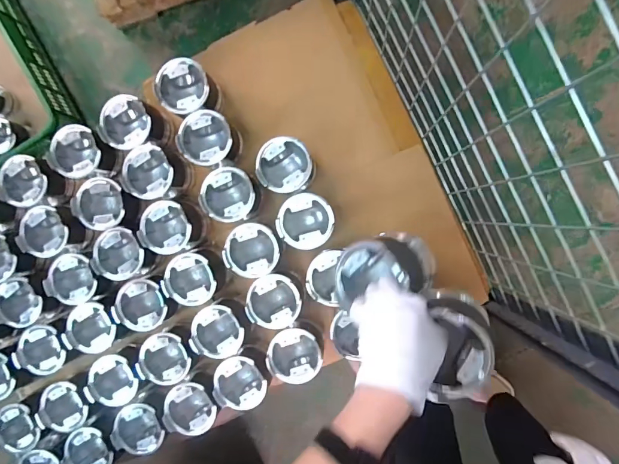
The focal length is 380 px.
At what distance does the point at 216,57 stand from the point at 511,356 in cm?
105.9

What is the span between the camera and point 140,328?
768 millimetres

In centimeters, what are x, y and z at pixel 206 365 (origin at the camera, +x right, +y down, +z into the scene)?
(-22.0, 28.7, 82.0)

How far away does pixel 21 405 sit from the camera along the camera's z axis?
2.506 ft

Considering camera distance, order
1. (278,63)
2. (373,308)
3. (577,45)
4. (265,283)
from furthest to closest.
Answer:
(577,45), (278,63), (265,283), (373,308)

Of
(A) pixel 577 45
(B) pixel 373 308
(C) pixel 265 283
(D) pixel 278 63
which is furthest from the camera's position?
(A) pixel 577 45

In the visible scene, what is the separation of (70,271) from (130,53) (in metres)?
0.68

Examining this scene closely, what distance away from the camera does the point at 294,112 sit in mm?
787

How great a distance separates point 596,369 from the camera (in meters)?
0.42

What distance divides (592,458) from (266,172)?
2.052 feet

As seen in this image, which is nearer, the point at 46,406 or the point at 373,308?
the point at 373,308

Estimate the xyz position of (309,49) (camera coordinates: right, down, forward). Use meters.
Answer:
(-0.001, -0.370, 0.775)

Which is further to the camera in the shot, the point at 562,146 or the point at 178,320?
the point at 562,146

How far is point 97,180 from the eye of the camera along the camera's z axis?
733mm

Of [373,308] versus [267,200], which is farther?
[267,200]

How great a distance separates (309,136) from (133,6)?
0.67m

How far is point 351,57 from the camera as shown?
0.76 meters

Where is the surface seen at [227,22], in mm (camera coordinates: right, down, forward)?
(-235, -600, 1091)

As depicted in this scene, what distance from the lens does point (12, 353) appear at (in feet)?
2.48

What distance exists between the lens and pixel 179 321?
0.80 metres

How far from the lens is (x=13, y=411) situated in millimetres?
769

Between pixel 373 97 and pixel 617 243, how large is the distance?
76.1 cm

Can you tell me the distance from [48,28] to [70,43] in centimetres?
10.3
